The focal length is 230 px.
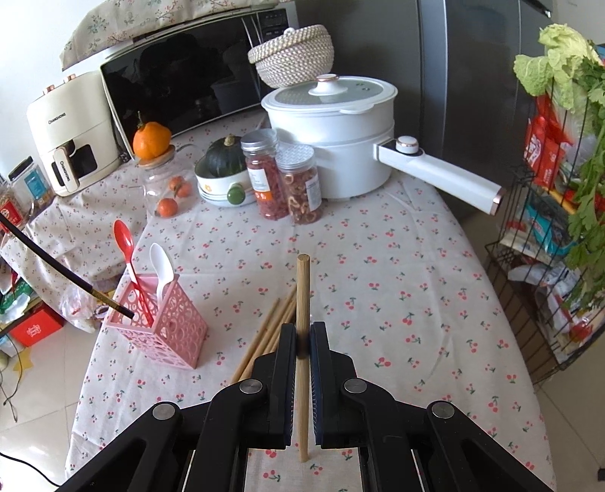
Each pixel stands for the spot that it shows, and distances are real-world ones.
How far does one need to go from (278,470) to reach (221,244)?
35.5 cm

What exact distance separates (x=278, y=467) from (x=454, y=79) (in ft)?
2.363

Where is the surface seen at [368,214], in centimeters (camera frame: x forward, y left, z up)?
(46.2, -10.9, 6.8)

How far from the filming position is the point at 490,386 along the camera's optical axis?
0.755 feet

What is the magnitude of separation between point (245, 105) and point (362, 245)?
1.554ft

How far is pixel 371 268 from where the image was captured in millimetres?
384

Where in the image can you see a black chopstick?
(62, 267)

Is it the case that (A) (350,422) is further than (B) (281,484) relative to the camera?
No

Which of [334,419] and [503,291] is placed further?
[503,291]

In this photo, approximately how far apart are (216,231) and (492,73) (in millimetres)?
789

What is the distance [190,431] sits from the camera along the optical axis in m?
0.062

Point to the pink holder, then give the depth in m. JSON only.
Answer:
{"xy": [166, 326], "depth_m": 0.262}

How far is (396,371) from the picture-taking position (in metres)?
0.275

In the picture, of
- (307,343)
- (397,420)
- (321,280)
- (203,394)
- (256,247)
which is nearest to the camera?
(397,420)

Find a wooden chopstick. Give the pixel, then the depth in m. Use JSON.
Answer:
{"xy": [303, 303], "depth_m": 0.118}

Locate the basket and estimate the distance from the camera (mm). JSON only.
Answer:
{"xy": [293, 57], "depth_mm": 417}

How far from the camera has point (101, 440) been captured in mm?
230

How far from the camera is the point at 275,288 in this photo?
38.4 cm

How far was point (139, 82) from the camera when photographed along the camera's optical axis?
44.5 centimetres

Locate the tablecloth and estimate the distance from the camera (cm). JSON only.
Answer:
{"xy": [378, 265], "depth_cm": 38.4}

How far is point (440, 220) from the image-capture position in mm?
427

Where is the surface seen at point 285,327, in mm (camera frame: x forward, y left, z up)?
(114, 8, -31)
